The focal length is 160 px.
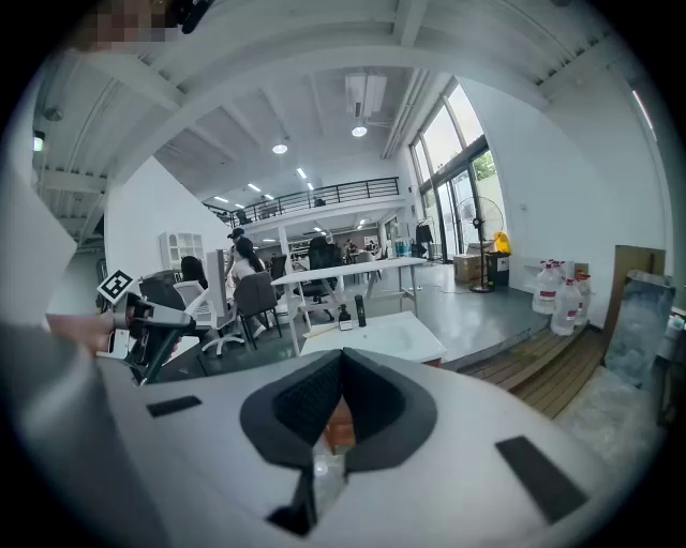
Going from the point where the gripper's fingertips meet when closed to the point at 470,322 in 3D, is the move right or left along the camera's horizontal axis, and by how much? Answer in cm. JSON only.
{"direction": "right", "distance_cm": 130.3}

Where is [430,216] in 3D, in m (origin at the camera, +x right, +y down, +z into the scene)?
(2.759, -1.714, 4.623)

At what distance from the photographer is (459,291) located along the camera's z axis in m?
2.206

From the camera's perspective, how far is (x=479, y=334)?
1.147m

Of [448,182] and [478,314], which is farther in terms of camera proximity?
[448,182]

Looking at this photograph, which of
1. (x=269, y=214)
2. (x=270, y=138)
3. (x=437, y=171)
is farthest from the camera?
(x=269, y=214)

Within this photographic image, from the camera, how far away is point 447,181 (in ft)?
11.530

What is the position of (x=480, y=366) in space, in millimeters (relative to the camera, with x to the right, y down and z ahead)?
(1043, 727, 899)

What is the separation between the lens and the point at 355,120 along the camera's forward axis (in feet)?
14.479

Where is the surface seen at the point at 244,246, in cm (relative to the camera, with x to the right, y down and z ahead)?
(-110.2, -27.3, 165.5)

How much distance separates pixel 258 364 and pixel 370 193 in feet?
21.367

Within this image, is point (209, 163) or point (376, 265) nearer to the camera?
point (376, 265)

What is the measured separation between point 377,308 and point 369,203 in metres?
4.836

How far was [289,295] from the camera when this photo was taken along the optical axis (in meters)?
1.224

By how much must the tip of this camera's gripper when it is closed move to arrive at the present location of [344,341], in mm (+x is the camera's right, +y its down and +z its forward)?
(15, 298, 653)

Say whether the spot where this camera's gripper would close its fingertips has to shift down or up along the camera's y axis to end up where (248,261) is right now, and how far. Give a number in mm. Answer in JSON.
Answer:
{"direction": "up", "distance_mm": 158}

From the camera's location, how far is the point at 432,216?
15.096 feet

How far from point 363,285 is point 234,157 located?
272.94 inches

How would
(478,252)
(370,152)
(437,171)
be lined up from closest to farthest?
1. (478,252)
2. (437,171)
3. (370,152)

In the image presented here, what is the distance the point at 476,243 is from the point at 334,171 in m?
5.801

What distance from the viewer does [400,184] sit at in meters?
5.850

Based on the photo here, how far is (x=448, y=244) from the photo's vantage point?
13.442ft

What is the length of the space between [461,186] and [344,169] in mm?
4610

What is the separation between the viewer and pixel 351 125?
15.335 feet

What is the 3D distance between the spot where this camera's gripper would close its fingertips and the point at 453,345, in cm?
149.2

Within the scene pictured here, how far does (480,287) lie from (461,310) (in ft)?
2.864

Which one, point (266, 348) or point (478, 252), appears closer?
point (266, 348)
